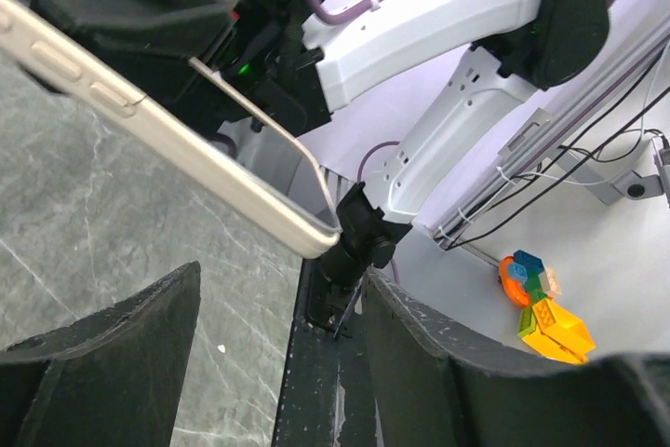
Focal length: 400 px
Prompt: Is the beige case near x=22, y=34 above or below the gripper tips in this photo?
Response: above

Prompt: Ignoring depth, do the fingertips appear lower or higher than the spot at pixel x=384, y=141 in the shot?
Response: lower

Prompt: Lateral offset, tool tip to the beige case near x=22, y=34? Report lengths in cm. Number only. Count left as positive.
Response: +5.7

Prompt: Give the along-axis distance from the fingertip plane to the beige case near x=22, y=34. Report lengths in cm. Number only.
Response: 1.1

